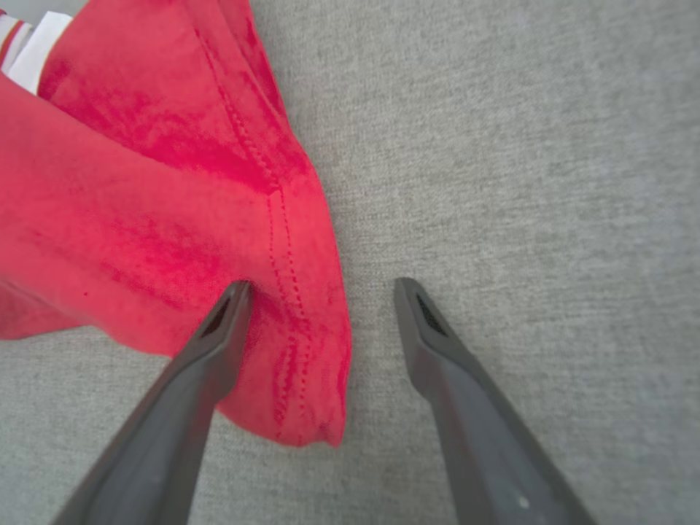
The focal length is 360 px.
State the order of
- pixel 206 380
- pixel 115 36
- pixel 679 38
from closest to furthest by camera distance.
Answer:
pixel 206 380
pixel 679 38
pixel 115 36

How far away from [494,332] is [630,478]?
3.8 centimetres

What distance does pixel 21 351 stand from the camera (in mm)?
140

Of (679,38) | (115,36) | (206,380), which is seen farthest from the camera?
(115,36)

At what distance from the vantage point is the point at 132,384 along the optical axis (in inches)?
4.65

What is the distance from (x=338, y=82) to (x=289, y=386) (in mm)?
100

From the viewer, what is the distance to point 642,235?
8.7 cm

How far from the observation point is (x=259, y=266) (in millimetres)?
103

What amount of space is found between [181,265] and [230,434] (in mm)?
55

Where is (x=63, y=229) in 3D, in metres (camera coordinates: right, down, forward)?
(-0.104, -0.012, 0.118)

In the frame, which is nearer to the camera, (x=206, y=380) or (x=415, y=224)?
(x=206, y=380)

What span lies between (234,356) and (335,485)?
0.144 ft

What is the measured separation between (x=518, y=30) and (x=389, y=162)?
53 millimetres

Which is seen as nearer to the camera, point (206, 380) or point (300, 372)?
point (206, 380)

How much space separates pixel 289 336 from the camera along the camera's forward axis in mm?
101

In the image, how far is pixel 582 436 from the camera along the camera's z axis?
82mm

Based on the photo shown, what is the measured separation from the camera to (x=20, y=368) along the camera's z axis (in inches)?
5.45

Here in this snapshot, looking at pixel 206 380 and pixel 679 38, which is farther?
pixel 679 38

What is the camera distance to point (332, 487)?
0.09 meters

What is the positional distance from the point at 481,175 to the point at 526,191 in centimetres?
1.2

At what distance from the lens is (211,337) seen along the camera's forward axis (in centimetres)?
8.1

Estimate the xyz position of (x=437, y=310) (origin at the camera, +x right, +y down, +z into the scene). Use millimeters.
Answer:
(21, 12, 90)

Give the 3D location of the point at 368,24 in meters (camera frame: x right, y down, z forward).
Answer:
(0.006, -0.083, 0.125)
